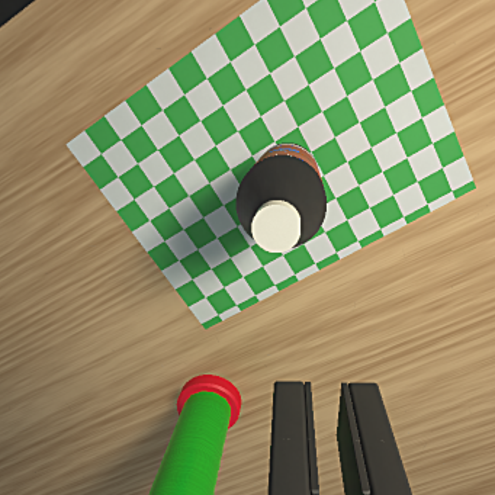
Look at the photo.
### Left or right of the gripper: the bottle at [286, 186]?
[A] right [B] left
B

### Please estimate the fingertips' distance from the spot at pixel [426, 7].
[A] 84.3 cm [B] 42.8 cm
B

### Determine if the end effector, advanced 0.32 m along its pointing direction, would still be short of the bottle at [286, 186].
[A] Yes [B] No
B

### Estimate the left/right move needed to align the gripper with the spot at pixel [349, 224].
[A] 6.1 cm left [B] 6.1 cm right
B

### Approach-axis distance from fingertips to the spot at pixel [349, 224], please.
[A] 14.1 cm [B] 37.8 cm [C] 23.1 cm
B

